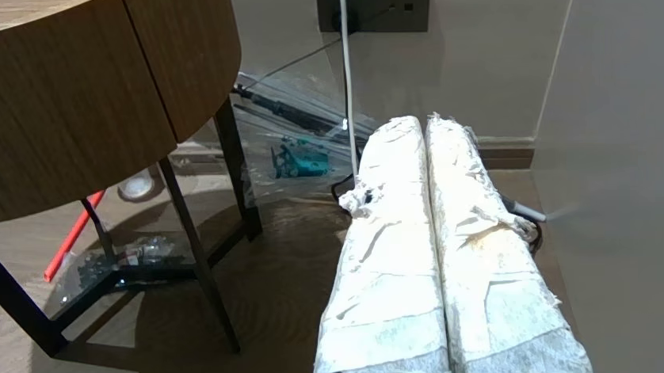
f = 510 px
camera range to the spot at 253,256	91.5 cm.
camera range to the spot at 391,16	78.3 cm.
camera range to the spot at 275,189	85.8 cm.
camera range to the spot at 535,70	83.7 cm.
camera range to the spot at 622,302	61.5 cm.
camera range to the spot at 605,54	62.9 cm.
